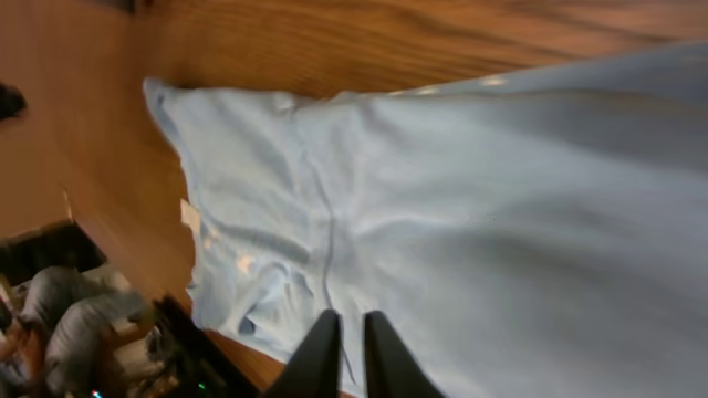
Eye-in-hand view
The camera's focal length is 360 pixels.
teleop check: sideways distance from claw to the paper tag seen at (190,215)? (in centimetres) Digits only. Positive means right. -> -16.8
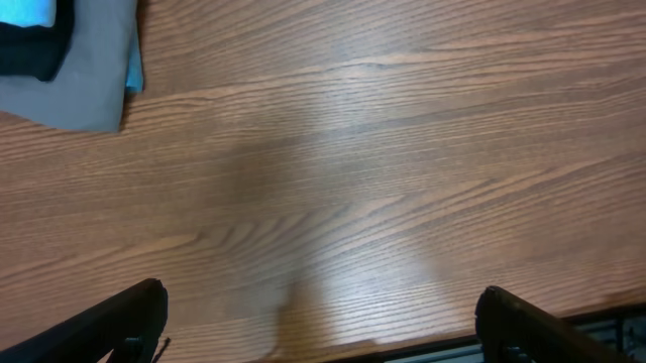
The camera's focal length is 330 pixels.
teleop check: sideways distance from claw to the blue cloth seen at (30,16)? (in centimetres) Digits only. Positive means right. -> -21.8
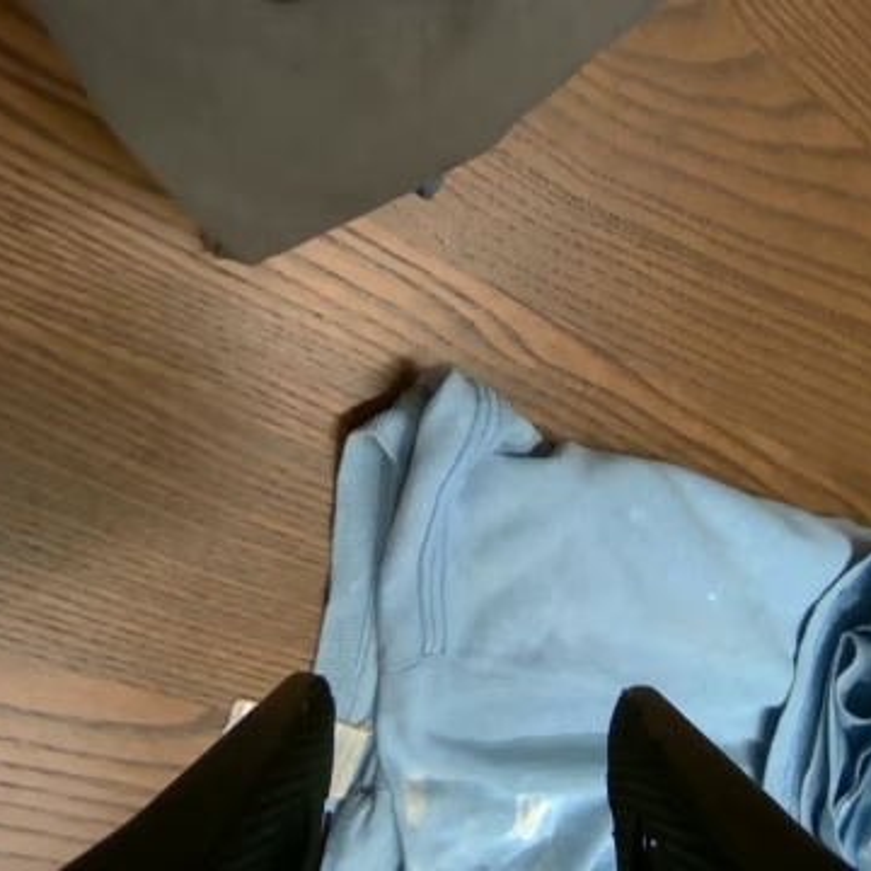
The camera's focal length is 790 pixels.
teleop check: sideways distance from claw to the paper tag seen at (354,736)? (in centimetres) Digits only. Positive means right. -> -4.2
